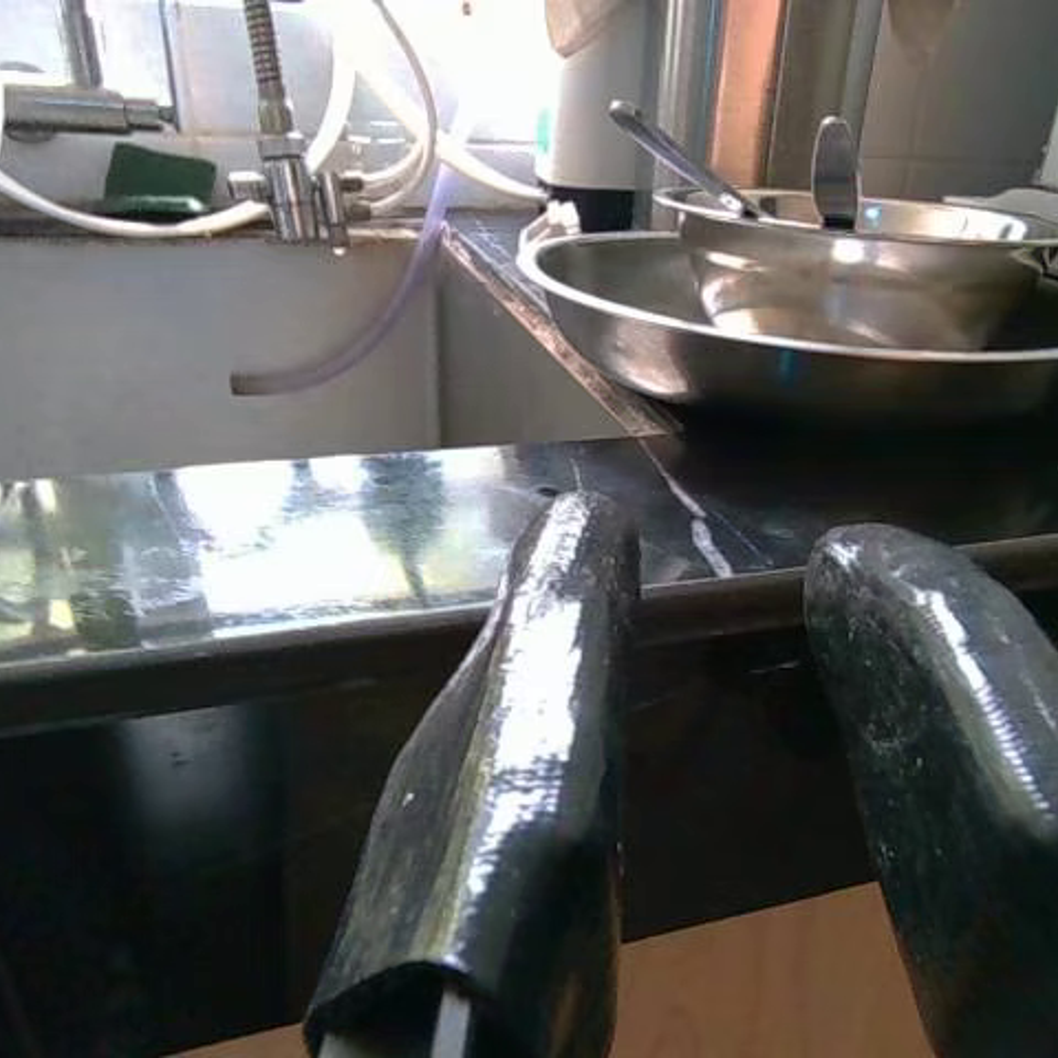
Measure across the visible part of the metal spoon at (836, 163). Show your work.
Physical span ≈ 3.3 cm
Edges: (836, 117), (836, 228)
Span in pixels = 228 - 117 = 111 px
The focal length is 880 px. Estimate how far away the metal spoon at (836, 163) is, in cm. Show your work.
Distance from the camera = focal length · physical span / span in pixels = 880 · 3.3 / 111 = 26.2 cm
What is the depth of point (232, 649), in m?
0.151
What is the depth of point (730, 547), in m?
0.189
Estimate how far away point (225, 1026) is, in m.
0.191
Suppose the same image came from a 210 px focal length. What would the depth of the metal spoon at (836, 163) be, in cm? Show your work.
Distance from the camera = focal length · physical span / span in pixels = 210 · 3.3 / 111 = 6.2 cm
